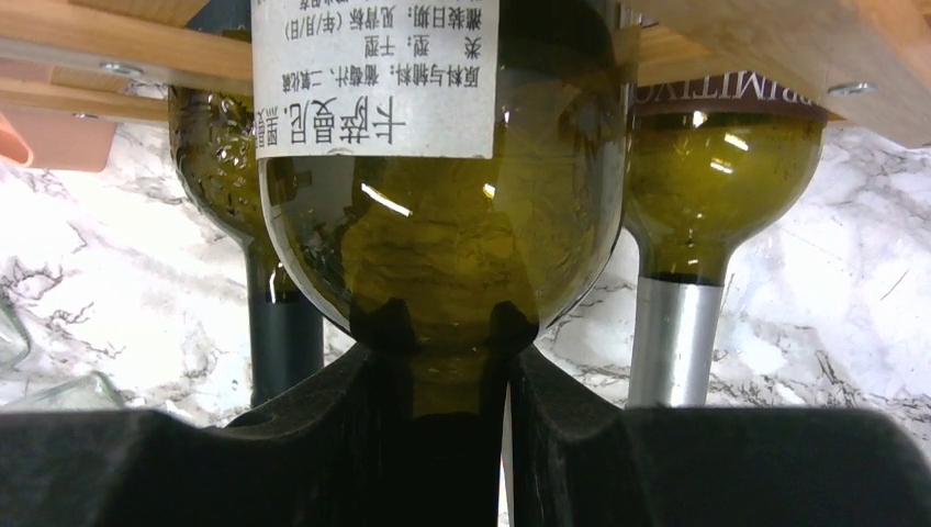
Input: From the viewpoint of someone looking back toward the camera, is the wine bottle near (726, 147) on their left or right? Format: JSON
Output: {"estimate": "left"}
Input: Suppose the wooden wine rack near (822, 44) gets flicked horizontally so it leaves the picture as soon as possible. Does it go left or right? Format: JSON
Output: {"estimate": "right"}
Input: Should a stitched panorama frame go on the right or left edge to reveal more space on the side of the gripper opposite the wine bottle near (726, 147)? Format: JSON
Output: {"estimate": "left"}
